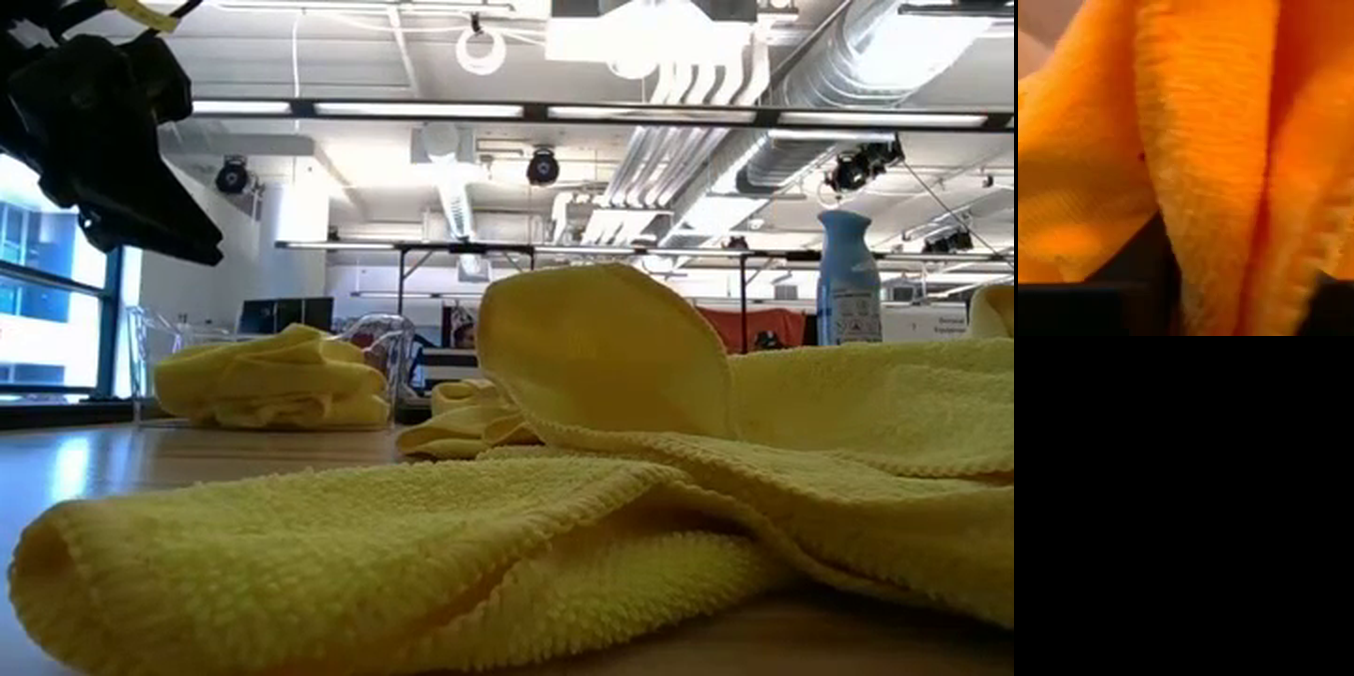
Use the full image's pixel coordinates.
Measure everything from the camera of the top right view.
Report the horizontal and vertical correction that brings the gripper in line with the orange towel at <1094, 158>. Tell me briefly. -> Roughly 33 millimeters to the left and 25 millimeters up.
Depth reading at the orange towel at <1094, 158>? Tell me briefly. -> Depth: 96 millimeters.
